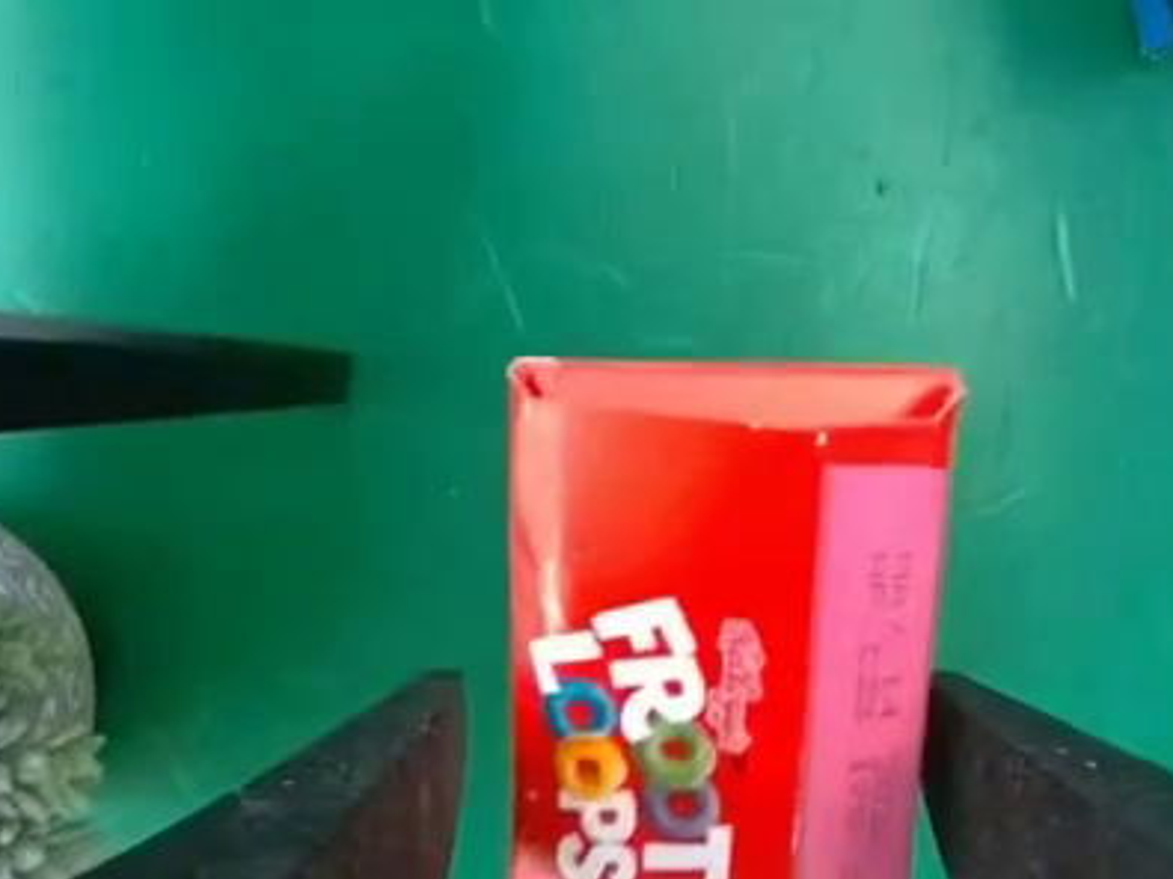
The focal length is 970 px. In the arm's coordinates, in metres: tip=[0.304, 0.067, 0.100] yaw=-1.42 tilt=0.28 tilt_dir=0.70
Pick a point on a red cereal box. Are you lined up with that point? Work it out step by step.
Red cereal box: at (723, 699)
Spot straight below the gripper: (694, 711)
Error right in the image: about 0.004 m
Error up in the image: about 0.004 m
Image right, in the arm's axes = (cos(yaw), sin(yaw)) = (cos(-1.42), sin(-1.42)) = (0.150, -0.989)
Image up, in the arm's axes = (-sin(yaw), cos(yaw)) = (0.989, 0.150)
Move = error right * image right + error up * image up = 0.004 * (0.150, -0.989) + 0.004 * (0.989, 0.150) = (0.005, -0.003) m
New position = tip + move = (0.304, 0.067) + (0.005, -0.003) = (0.309, 0.064) m
Distance to move = sqrt(0.005^2 + (-0.003)^2) = 0.006 m
Lined up (within 0.02 m)? 0.006 < 0.02, so yes
